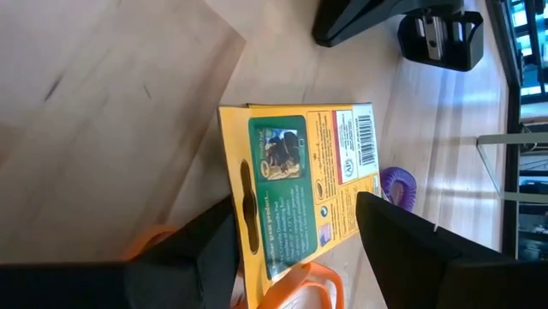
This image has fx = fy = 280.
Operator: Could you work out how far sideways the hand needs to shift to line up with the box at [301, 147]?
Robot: Left by 0.2 cm.
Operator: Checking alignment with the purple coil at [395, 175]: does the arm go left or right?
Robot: Right.
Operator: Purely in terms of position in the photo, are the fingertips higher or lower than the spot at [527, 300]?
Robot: Higher.
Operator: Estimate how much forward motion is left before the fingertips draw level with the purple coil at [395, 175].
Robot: Approx. 7.6 cm.
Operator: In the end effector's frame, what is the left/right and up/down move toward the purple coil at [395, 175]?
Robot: Right by 6.8 cm, down by 2.5 cm.
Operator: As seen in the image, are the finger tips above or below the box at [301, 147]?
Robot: Below.
